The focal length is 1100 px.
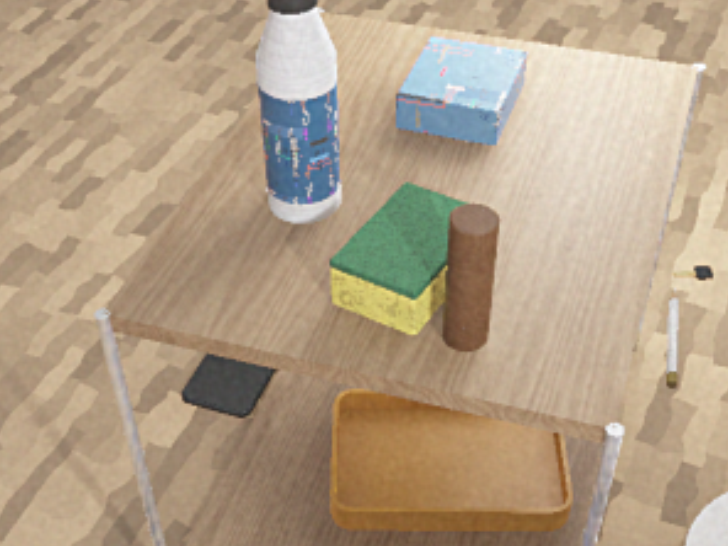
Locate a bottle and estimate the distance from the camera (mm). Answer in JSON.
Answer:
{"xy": [298, 102], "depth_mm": 676}

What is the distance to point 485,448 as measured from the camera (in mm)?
955

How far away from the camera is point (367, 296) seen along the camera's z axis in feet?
2.135

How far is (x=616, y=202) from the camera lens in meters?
0.747

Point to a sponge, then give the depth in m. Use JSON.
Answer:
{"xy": [397, 259], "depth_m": 0.651}

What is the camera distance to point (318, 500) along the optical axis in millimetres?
917

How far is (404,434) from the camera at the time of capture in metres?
0.969

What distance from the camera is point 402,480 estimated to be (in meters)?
0.929
